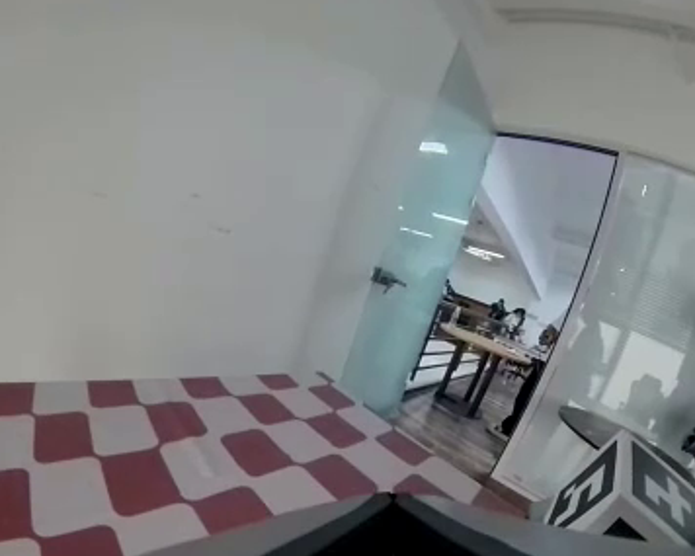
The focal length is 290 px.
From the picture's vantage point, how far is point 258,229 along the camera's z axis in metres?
1.073

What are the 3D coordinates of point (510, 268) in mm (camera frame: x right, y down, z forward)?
(1590, -151, 2678)

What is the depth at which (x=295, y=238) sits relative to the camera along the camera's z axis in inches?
46.83

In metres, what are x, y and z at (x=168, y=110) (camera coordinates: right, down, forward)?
(-0.504, -0.490, 0.772)

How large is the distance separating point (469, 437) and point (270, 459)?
7.722 feet

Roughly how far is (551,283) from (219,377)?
8.139 ft

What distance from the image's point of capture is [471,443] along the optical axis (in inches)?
77.89

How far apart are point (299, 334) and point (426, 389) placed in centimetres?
213.2

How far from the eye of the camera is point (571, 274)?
1965 millimetres

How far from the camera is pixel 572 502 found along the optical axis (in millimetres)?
92

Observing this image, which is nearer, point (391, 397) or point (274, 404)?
point (274, 404)

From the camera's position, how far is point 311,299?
1.308 m

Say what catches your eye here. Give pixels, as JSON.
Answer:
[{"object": "cloth", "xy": [22, 473]}]

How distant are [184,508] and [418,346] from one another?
1956 mm

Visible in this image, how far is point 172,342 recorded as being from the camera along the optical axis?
928 millimetres

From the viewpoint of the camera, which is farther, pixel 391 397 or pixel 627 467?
pixel 391 397

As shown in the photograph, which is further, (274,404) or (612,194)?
(612,194)

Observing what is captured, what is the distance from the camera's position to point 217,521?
0.199 metres
